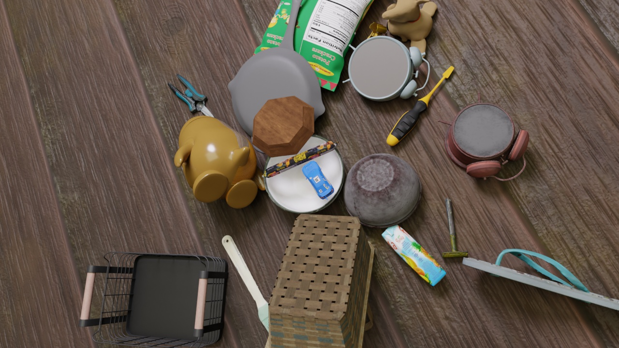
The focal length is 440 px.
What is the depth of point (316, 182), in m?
0.753
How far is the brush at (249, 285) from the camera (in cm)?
85.9
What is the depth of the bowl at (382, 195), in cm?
79.4
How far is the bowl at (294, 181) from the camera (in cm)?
84.7
